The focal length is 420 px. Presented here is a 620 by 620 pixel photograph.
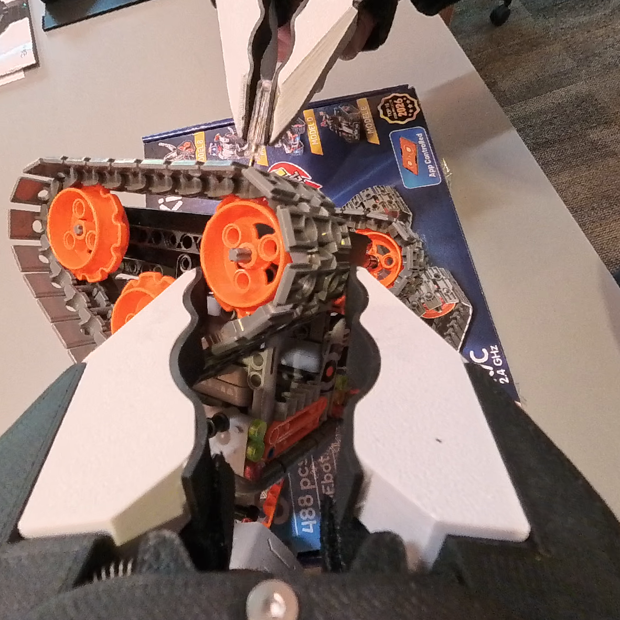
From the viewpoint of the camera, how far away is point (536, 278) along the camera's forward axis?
34.4 centimetres

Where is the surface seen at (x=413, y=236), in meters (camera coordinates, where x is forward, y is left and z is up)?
(0.269, -0.063, 0.046)

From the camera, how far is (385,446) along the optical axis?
0.244ft

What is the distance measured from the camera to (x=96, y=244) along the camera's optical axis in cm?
13.0

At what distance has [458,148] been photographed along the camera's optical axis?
390 millimetres

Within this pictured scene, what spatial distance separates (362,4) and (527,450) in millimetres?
188

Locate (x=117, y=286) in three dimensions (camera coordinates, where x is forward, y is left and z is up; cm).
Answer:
(14.9, 7.1, 0.9)

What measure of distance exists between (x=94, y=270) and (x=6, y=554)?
0.099m

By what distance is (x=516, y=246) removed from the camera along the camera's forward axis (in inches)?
13.94

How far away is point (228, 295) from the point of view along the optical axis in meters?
0.116

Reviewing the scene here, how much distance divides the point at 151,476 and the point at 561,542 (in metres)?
0.061

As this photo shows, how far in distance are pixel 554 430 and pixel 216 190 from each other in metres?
0.294

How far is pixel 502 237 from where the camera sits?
35.8 centimetres

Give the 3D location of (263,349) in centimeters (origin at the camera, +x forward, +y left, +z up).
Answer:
(12.6, 1.4, -1.2)

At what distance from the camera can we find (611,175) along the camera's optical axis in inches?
58.61

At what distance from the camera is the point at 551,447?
0.076 m

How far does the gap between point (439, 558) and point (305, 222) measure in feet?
0.259
